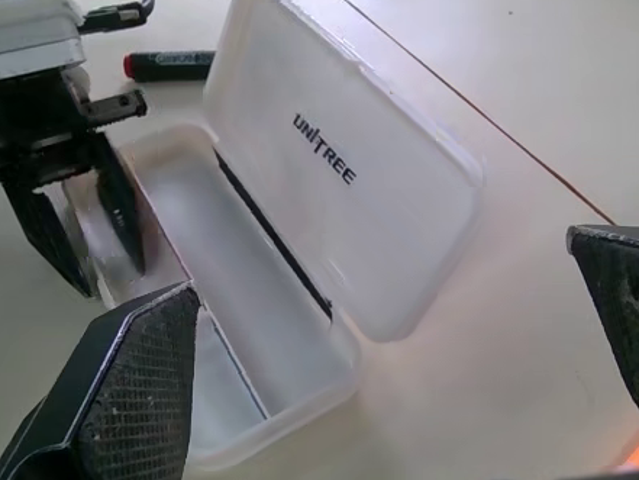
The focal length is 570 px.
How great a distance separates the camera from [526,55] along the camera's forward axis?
0.422 metres

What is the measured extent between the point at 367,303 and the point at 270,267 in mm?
66

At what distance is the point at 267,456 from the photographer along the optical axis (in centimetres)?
22.5

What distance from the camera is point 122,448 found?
0.069 meters

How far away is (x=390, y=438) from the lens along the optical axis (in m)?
0.232

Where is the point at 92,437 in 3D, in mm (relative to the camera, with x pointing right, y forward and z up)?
(-25, 63, -22)

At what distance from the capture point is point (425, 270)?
0.218 metres

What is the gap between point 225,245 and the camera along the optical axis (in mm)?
291

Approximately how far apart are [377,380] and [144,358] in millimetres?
181

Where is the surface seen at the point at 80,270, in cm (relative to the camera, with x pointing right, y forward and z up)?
(-11.1, 26.8, -1.4)

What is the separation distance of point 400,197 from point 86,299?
0.506 ft

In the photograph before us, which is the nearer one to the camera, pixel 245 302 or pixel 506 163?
pixel 245 302

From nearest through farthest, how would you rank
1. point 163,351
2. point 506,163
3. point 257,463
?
point 163,351 < point 257,463 < point 506,163

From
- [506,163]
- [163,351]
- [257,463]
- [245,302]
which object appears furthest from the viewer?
[506,163]

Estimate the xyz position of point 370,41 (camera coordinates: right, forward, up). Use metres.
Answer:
(0.038, 0.425, 0.146)

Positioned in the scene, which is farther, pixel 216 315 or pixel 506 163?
pixel 506 163

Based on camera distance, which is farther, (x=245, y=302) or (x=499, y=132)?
(x=499, y=132)

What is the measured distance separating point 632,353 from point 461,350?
0.601 feet

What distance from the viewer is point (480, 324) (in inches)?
10.59

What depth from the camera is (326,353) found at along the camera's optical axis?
255 mm

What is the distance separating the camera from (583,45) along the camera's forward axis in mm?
433

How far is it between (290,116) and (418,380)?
0.435 feet

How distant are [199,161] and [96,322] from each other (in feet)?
0.850
